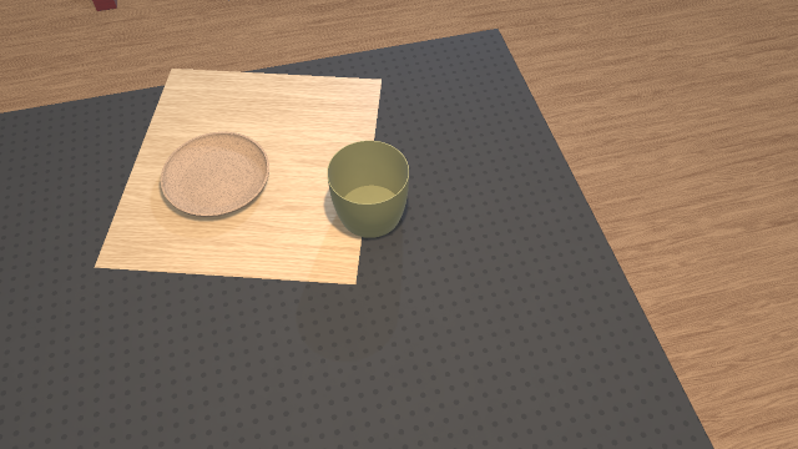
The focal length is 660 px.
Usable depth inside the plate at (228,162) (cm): 1.7 centimeters
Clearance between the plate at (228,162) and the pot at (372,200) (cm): 12.2 centimeters
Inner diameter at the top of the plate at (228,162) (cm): 17.0 centimeters
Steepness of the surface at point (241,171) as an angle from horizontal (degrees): 0°
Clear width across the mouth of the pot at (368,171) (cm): 12.0 centimeters
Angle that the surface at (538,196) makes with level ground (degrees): 0°
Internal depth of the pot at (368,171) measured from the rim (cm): 9.9 centimeters
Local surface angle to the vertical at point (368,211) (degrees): 1°
